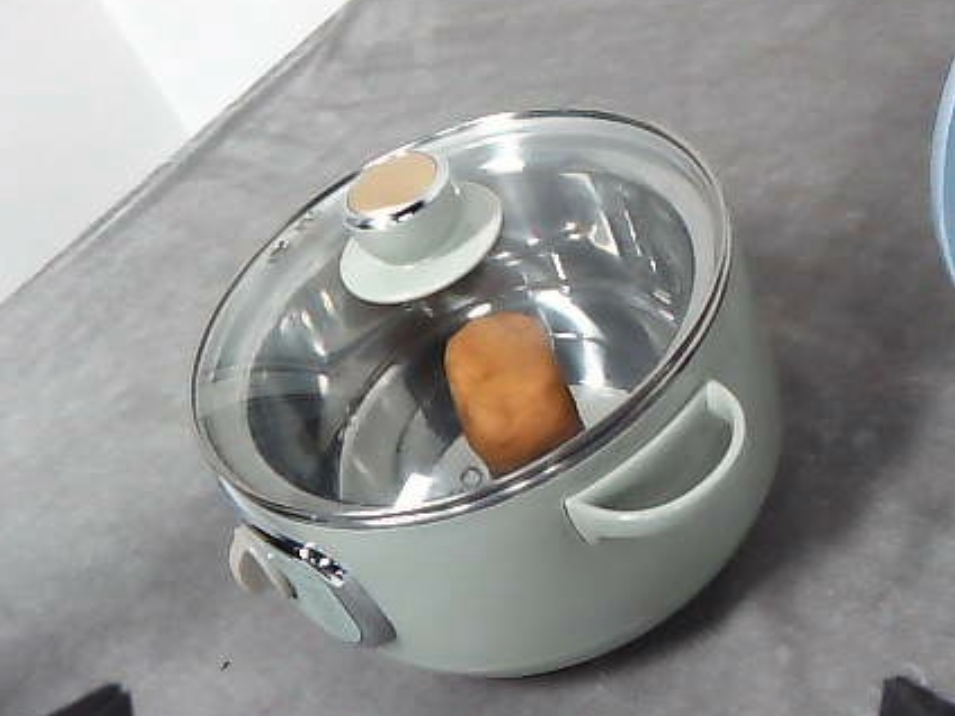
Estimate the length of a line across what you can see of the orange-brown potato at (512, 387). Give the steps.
Actual size ≈ 4.8 cm
Edges: (458, 409), (559, 370)
Size in the image = √((559 − 458)² + (409 − 370)²) = 108 px
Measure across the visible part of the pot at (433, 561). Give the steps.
Actual size ≈ 22.4 cm
Edges: (219, 477), (759, 326)
Size in the image = √((759 − 219)² + (477 − 326)²) = 561 px
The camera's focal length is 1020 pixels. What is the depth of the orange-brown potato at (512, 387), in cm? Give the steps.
Distance = focal length × actual size ÷ size in the image = 1020 × 4.8 ÷ 108 = 45.3 cm
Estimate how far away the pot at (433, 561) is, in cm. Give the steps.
Distance = focal length × actual size ÷ size in the image = 1020 × 22.4 ÷ 561 = 40.7 cm
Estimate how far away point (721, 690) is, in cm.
42.1
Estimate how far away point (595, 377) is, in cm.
52.0
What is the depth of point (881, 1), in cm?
69.2
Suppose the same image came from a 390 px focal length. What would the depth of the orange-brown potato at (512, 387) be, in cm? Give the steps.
Distance = focal length × actual size ÷ size in the image = 390 × 4.8 ÷ 108 = 17.3 cm
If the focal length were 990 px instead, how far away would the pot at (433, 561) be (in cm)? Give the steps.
Distance = focal length × actual size ÷ size in the image = 990 × 22.4 ÷ 561 = 39.5 cm
